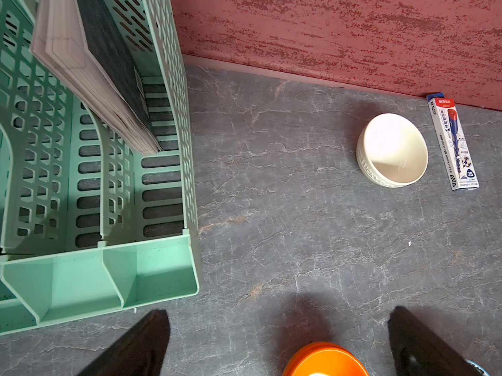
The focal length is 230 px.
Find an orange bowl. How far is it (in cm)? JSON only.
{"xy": [324, 370], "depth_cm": 28.4}
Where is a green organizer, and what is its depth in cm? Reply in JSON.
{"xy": [77, 221], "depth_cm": 30.3}
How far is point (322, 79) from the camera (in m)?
0.47
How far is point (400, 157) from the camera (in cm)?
40.3
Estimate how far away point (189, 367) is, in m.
0.29
